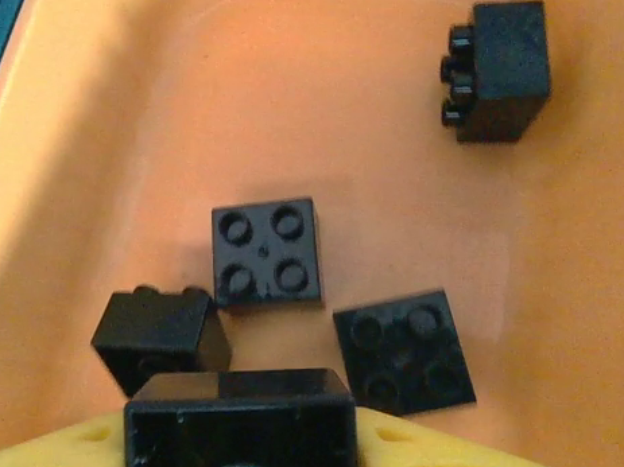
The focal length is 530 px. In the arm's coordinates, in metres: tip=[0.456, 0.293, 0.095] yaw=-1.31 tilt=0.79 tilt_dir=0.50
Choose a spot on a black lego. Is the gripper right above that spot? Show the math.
Black lego: at (241, 443)
Spot straight below the gripper: (245, 434)
Offset right in the picture ≈ 0.004 m
Offset up in the picture ≈ 0.000 m
Picture right, in the arm's axes = (cos(yaw), sin(yaw)) = (cos(-1.31), sin(-1.31)) = (0.258, -0.966)
Picture up, in the arm's axes = (-sin(yaw), cos(yaw)) = (0.966, 0.258)
Move = offset right * picture right + offset up * picture up = 0.004 * (0.258, -0.966) + 0.000 * (0.966, 0.258) = (0.001, -0.004) m
Target = tip + move = (0.456, 0.293) + (0.001, -0.004) = (0.457, 0.289) m
Distance to move = sqrt(0.001^2 + (-0.004)^2) = 0.004 m
Lined up (within 0.02 m)? 0.004 < 0.02, so yes
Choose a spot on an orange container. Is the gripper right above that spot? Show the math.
Orange container: at (147, 108)
Spot straight below the gripper: (245, 434)
Offset right in the picture ≈ -0.051 m
Offset up in the picture ≈ 0.111 m
Picture right, in the arm's axes = (cos(yaw), sin(yaw)) = (cos(-1.31), sin(-1.31)) = (0.258, -0.966)
Picture up, in the arm's axes = (-sin(yaw), cos(yaw)) = (0.966, 0.258)
Move = offset right * picture right + offset up * picture up = -0.051 * (0.258, -0.966) + 0.111 * (0.966, 0.258) = (0.094, 0.078) m
Target = tip + move = (0.456, 0.293) + (0.094, 0.078) = (0.550, 0.371) m
Distance to move = sqrt(0.094^2 + 0.078^2) = 0.122 m
Lined up (within 0.02 m)? 0.122 >= 0.02, so no
